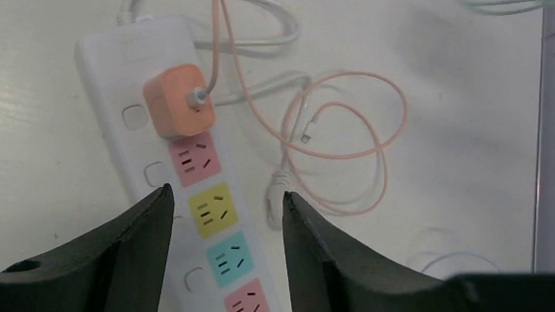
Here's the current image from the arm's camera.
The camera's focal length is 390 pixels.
If horizontal pixel positions are counted from the image's right edge, is the orange plug's value larger or smaller than the gripper's? -> larger
If the gripper shifted slightly left, as seen from its camera, would its distance to the orange plug become smaller or larger? -> smaller
